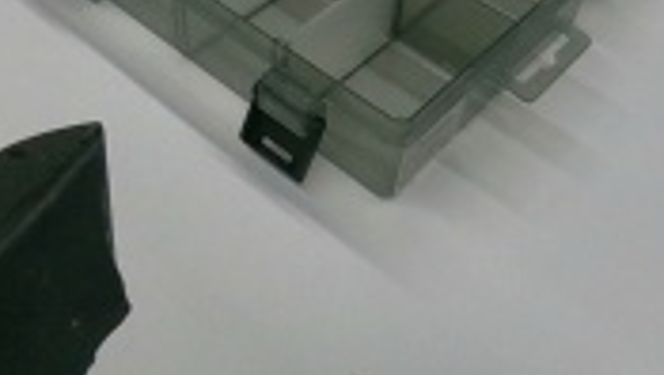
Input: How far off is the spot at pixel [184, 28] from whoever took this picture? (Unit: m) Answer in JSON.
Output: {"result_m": 0.289}
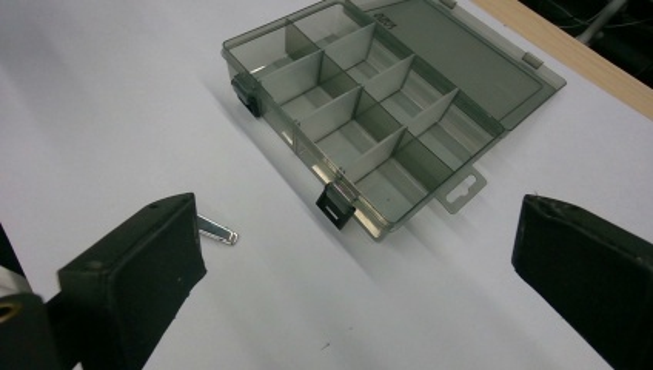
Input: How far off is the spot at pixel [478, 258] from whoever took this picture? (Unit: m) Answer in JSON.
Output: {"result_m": 0.247}
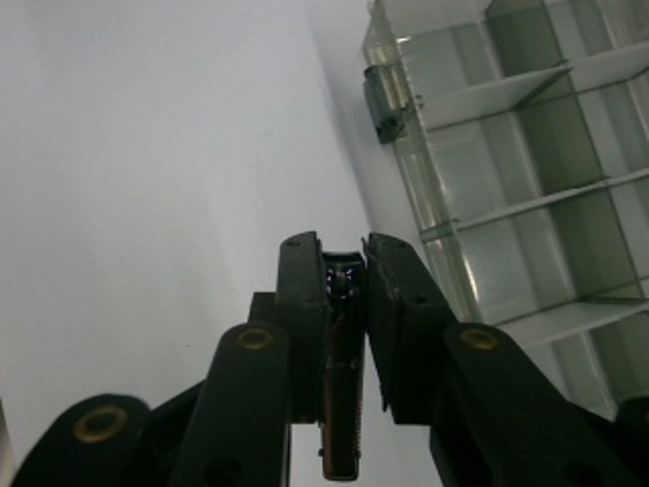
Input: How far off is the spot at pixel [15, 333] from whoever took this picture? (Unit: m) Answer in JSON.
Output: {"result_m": 0.180}
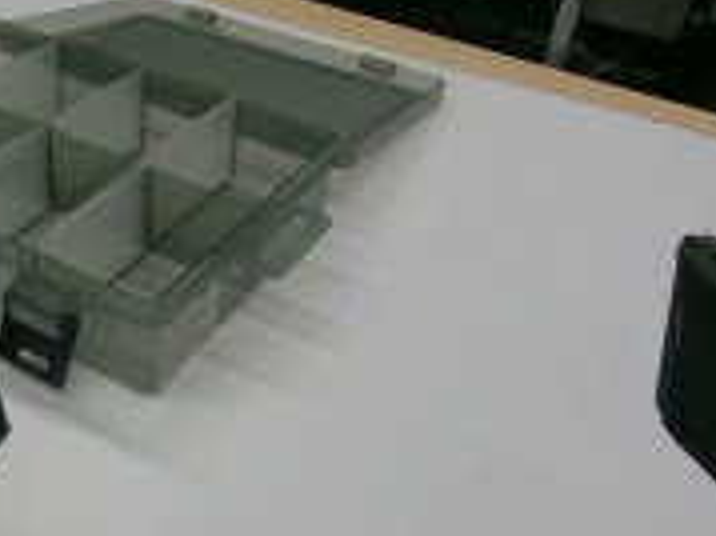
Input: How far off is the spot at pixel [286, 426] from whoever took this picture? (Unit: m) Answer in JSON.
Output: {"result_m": 0.277}
